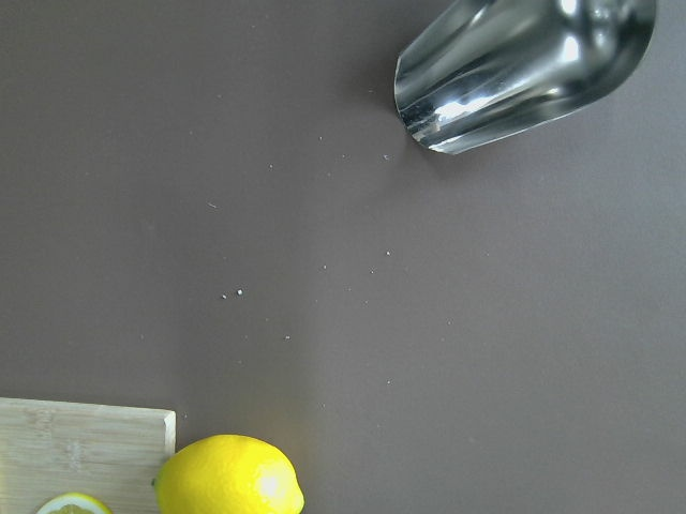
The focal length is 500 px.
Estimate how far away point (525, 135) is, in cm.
32.2
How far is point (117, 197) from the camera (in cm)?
33.6
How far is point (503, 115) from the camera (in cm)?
29.8
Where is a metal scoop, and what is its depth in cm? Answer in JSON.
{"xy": [498, 69], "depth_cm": 29.4}
